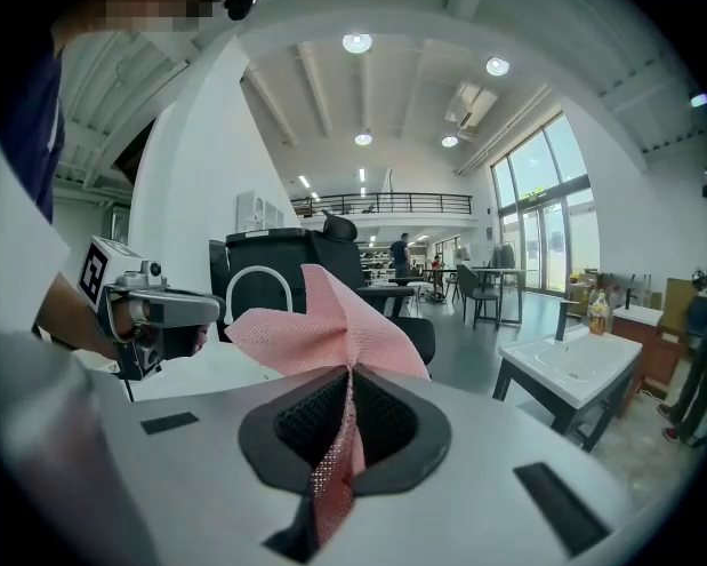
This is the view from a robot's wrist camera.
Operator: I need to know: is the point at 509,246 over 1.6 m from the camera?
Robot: yes
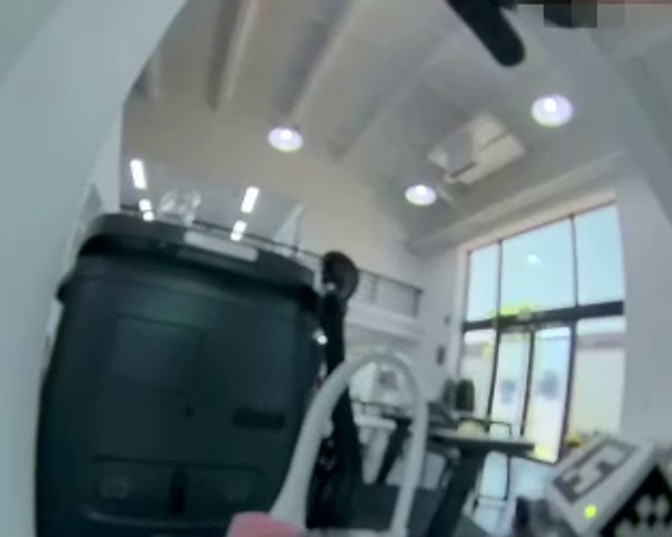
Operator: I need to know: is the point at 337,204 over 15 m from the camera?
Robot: no
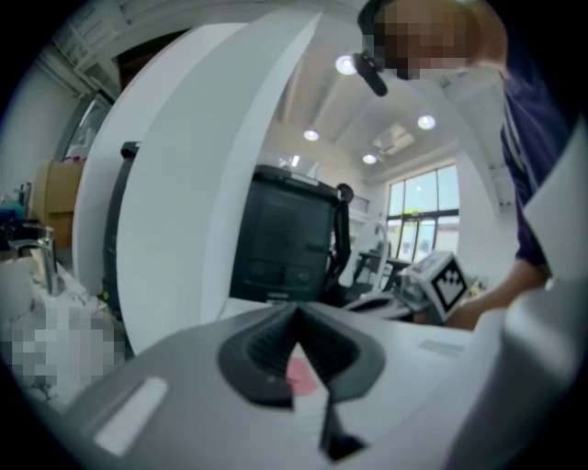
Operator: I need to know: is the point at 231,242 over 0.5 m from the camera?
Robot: no
